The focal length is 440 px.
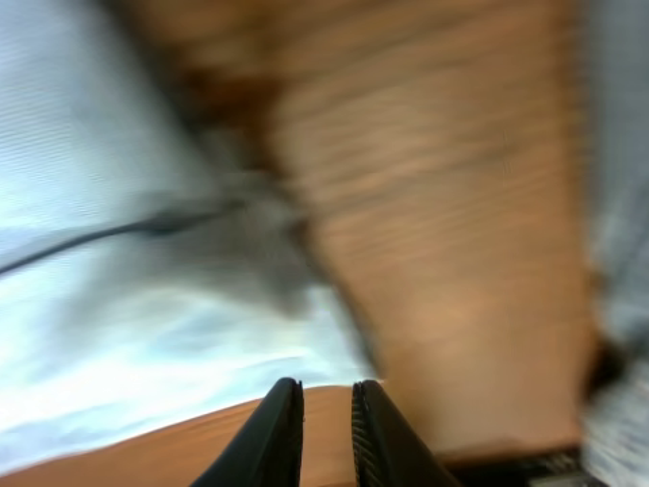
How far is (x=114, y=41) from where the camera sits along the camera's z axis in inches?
3.62

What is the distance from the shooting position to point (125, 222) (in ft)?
0.422

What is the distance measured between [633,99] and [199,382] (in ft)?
0.626

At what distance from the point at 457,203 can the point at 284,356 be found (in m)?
0.101

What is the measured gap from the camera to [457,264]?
156 mm

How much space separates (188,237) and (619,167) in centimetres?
12.1

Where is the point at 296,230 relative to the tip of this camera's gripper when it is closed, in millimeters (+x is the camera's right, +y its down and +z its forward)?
(-9, -38, 42)

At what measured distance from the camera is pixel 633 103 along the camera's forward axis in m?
0.095

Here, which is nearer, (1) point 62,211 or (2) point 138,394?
(1) point 62,211

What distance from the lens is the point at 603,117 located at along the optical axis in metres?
0.102

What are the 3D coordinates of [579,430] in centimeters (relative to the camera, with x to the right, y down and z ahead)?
(17.5, 12.9, 29.8)

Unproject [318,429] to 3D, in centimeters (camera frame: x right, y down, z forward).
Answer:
(-0.4, 10.9, 25.6)

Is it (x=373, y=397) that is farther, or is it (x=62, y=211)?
(x=62, y=211)

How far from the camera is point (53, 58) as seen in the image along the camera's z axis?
0.093 meters

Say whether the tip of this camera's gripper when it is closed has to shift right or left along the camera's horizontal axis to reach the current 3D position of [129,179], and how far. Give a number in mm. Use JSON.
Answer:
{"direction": "left", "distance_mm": 53}

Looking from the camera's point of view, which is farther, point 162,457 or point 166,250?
point 162,457

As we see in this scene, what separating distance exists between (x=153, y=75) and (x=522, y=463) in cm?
35.4

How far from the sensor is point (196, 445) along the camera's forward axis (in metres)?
0.261

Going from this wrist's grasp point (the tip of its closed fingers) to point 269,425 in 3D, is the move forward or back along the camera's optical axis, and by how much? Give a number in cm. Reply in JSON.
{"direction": "back", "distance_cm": 2.5}

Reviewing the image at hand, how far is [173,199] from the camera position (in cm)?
12.4

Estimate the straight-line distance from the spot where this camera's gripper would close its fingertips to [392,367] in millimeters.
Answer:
120

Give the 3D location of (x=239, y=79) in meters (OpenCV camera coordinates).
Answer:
(-0.019, -0.038, 0.100)

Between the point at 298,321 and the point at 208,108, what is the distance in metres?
0.094

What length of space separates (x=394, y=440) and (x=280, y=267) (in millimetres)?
90

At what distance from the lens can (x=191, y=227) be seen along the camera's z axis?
13.3 centimetres

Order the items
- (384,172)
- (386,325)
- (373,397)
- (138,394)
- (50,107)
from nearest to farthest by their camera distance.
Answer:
1. (373,397)
2. (50,107)
3. (384,172)
4. (386,325)
5. (138,394)

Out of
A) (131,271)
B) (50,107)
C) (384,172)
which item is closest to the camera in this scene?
(50,107)
